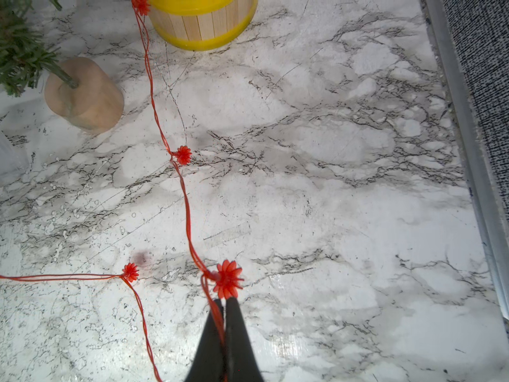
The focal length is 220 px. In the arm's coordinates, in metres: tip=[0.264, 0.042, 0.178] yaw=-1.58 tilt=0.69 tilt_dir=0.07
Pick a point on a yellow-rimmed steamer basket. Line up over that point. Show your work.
Yellow-rimmed steamer basket: pixel (196, 25)
Where the gripper would land: (234, 269)
Offset right in the image ≈ -0.045 m
Offset up in the image ≈ 0.272 m
Image right, in the arm's axes = (cos(yaw), sin(yaw)) = (cos(-1.58), sin(-1.58)) = (-0.009, -1.000)
Image up, in the arm's axes = (-sin(yaw), cos(yaw)) = (1.000, -0.009)
Move = offset right × image right + offset up × image up = -0.045 × (-0.009, -1.000) + 0.272 × (1.000, -0.009) = (0.272, 0.043) m
New position = tip + move = (0.264, 0.042) + (0.272, 0.043) = (0.536, 0.085) m
Distance to move = √(0.272² + 0.043²) = 0.275 m
Already lined up (within 0.02 m)? 0.275 ≥ 0.02, so no
